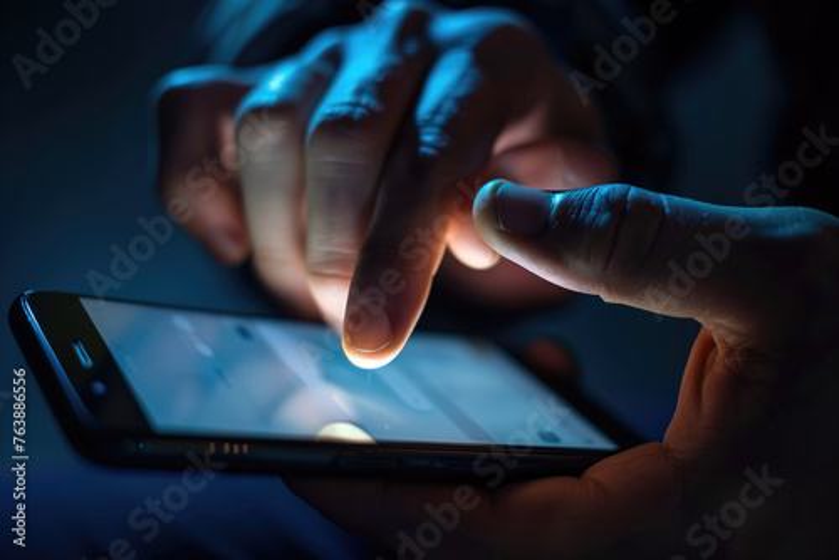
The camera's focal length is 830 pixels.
How far is the smartphone from me, looking through this camera?
=> 0.171 meters
